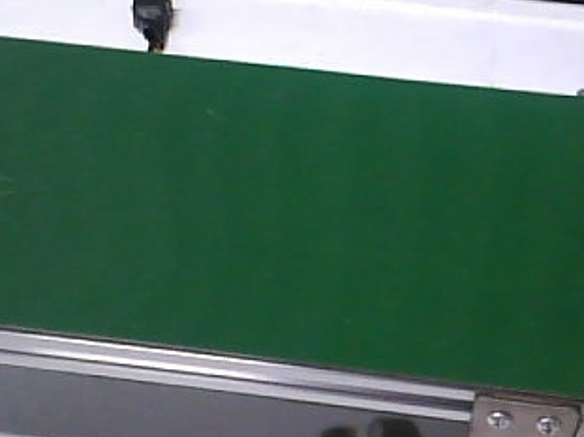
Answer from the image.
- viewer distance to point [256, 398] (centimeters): 31
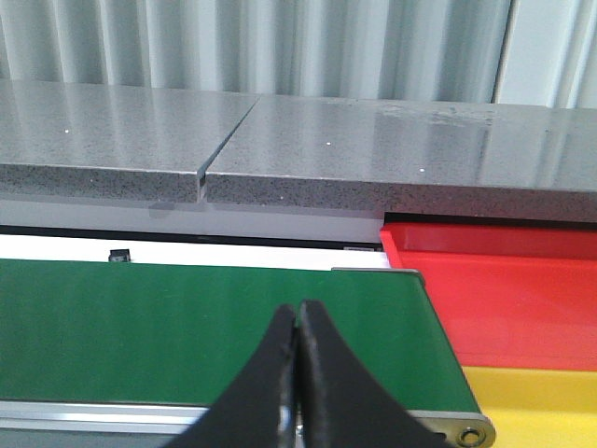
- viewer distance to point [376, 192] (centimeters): 53
